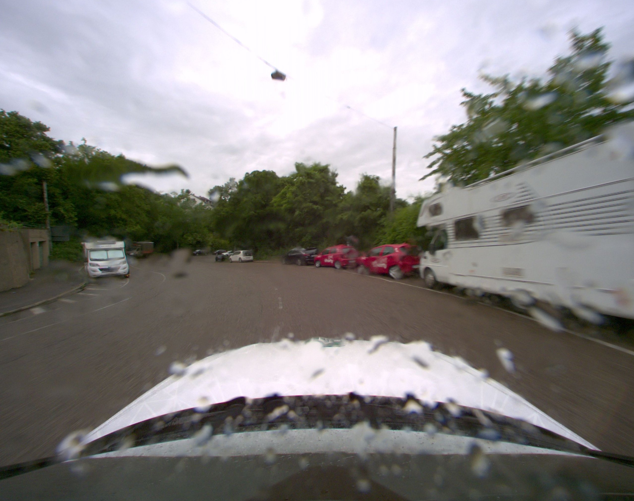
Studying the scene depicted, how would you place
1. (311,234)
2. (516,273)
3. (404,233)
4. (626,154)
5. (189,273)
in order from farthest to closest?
(311,234)
(189,273)
(404,233)
(516,273)
(626,154)

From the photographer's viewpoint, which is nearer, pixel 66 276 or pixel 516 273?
pixel 516 273

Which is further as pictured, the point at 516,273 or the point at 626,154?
the point at 516,273

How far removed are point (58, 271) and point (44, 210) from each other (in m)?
10.5

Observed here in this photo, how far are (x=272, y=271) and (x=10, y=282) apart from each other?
1339cm

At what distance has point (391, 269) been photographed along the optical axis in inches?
416

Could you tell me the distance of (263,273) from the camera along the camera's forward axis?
15.6 metres

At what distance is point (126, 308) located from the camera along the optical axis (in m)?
7.33

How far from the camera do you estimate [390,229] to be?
50.8ft

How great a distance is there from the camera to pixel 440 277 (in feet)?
24.2

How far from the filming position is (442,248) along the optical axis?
23.7ft

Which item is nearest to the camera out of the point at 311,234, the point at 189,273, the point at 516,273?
the point at 516,273

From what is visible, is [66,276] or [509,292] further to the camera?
[66,276]

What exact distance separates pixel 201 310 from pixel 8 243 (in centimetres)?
1506

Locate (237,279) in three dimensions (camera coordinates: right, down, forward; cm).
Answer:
(-435, 154, 1323)

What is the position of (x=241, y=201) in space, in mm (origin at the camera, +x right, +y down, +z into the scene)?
(-9578, -6098, 30493)

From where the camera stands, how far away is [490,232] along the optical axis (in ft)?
17.3

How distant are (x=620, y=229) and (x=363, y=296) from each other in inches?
205

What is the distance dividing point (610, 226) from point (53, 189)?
4703 centimetres

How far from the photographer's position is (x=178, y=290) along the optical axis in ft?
34.0

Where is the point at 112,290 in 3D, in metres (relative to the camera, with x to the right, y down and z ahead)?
(-9.85, 1.88, 11.80)

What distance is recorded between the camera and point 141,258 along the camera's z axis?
145 ft

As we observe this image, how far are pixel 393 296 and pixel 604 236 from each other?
4.40 meters
